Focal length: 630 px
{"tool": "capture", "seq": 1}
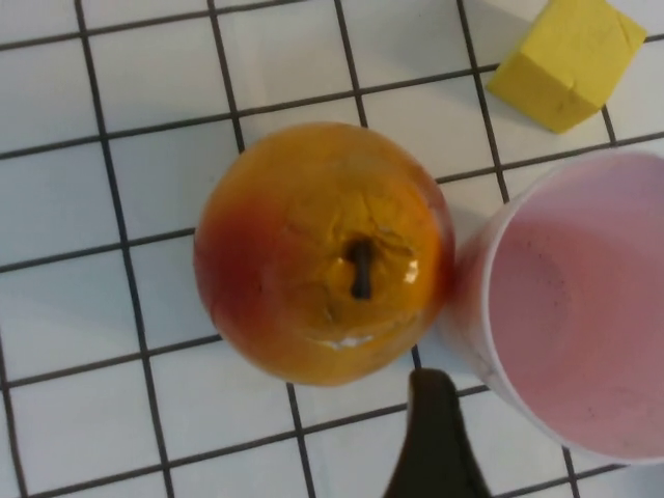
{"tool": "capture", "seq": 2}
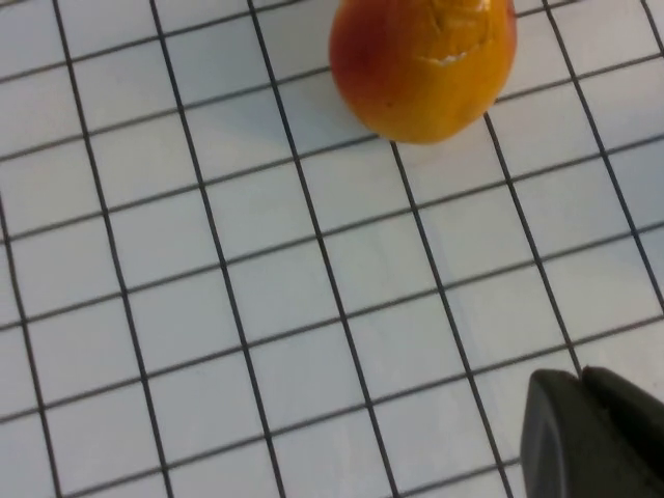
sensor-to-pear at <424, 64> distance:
28.0 cm
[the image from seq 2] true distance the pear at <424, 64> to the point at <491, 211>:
9.5 cm
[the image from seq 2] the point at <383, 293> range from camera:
32.9 cm
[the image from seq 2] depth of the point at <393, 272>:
33.2 cm
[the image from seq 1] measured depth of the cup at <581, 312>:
26.0 cm
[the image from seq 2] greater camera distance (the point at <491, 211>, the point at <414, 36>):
the point at <491, 211>
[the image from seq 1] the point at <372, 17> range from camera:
28.3 cm
